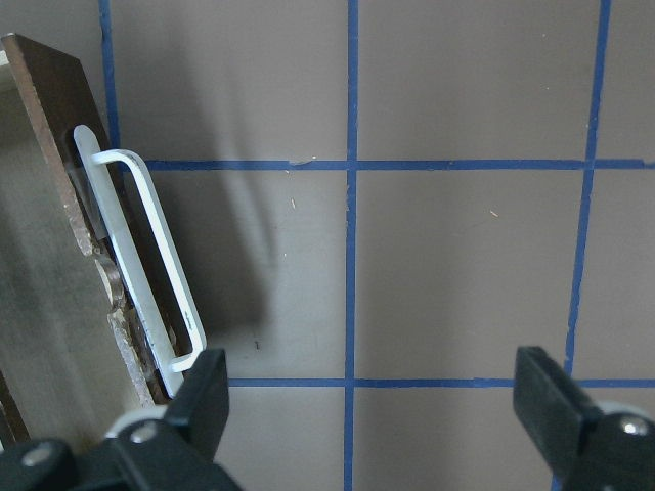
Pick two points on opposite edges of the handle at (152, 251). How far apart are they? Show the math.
True span: about 3.8 cm
Edges: (119, 263), (173, 244)
Span in pixels = sqrt((173 - 119)^2 + (263 - 244)^2) = 57 px
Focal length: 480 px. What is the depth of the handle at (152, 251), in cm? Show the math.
Distance = focal length * true span / span in pixels = 480 * 3.8 / 57 = 32.0 cm
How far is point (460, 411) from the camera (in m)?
0.531
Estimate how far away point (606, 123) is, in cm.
46.8
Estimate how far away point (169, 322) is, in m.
0.391
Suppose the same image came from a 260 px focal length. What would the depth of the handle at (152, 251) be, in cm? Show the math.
Distance = focal length * true span / span in pixels = 260 * 3.8 / 57 = 17.3 cm
